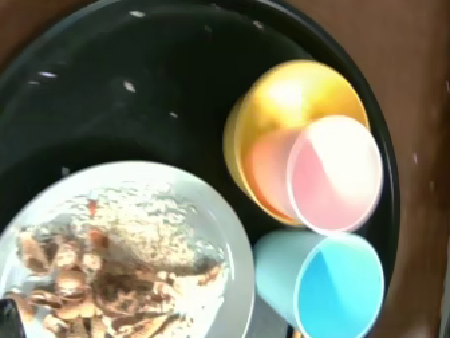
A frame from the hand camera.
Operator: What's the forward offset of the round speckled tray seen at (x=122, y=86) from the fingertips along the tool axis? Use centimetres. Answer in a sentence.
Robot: Projected onto the approach axis, the distance from the fingertips to the round speckled tray seen at (x=122, y=86) comes to 22.7 centimetres.
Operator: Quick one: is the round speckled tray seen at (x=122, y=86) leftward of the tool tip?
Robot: Yes
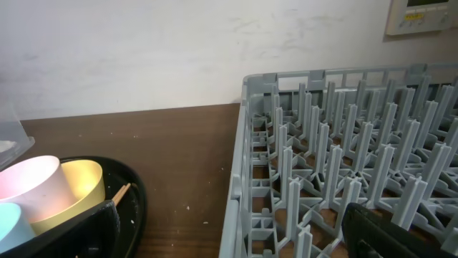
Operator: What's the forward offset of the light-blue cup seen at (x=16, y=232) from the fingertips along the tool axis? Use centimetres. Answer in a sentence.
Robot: Projected onto the approach axis, the distance from the fingertips to the light-blue cup seen at (x=16, y=232) comes to 8.1 centimetres.
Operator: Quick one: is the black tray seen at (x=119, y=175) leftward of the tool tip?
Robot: Yes
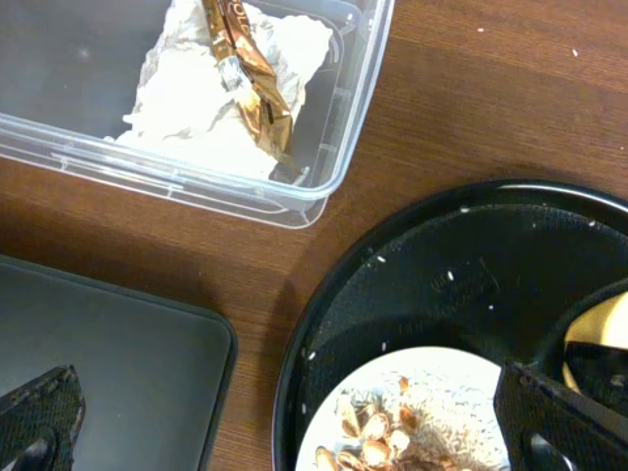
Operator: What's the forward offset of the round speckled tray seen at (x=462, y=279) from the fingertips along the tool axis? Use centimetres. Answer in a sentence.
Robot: Projected onto the approach axis, the distance from the fingertips to the round speckled tray seen at (x=462, y=279) comes to 20.1 centimetres.
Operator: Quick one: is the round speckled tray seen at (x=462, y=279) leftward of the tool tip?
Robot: No
